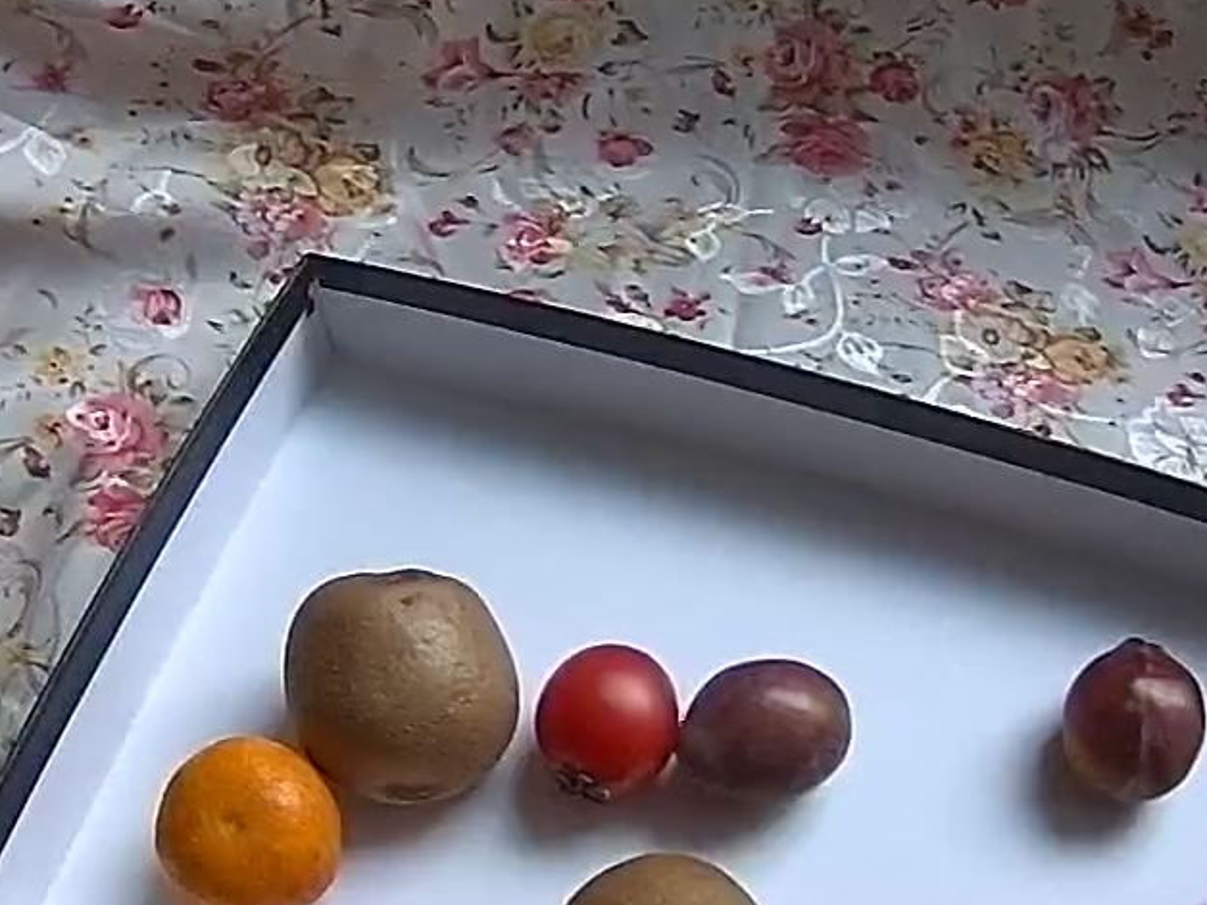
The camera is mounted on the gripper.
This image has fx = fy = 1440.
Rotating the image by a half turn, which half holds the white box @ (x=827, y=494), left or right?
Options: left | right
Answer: left
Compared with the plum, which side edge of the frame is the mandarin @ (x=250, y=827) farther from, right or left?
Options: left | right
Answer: right
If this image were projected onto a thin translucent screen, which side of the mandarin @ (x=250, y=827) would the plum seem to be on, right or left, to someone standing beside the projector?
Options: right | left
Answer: right
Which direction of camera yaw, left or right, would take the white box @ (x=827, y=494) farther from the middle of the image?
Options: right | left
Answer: left
